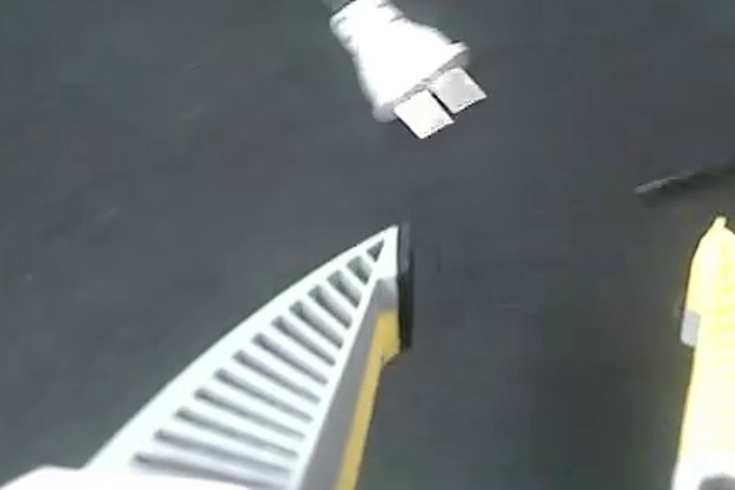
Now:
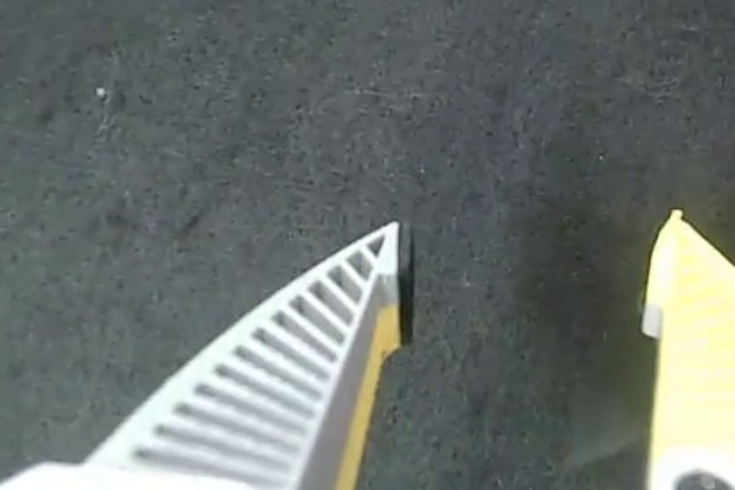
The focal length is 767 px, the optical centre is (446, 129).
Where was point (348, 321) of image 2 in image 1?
on the gripper
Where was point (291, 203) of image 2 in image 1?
hidden
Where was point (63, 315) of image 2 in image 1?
[6, 446]
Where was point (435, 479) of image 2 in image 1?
out of view
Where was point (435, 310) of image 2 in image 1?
hidden
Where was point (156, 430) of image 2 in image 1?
on the gripper
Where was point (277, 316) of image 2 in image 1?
on the gripper
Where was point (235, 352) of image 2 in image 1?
on the gripper
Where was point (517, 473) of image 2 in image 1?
out of view
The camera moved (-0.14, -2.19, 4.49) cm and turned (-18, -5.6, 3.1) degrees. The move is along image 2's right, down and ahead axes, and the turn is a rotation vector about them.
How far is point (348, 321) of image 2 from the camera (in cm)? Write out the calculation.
Same point in image 1: it moves with the camera, so can't triangulate
Depth by eye ≈ 10.8 cm
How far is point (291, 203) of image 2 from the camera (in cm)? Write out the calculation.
Same point in image 1: hidden, so can't triangulate
Depth by eye ≈ 17.2 cm
